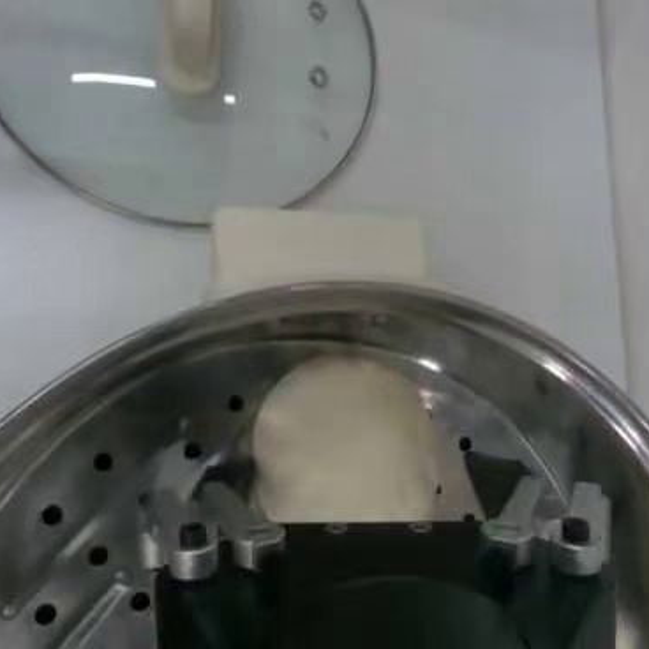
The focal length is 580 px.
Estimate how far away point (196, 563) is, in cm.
14.0
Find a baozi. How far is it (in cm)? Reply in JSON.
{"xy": [343, 441], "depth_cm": 22.8}
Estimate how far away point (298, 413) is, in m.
0.232
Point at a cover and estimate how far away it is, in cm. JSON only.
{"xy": [166, 89], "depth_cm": 40.6}
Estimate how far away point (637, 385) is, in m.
0.475
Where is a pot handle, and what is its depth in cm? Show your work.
Position in the image: (313, 253)
Opposite edges: (212, 253), (423, 237)
Apparent size = sqrt((423 - 212)^2 + (253 - 237)^2) = 212 px
Physical size ≈ 7.9 cm
Depth = focal length * physical size / apparent size = 580 * 7.9 / 212 = 21.6 cm
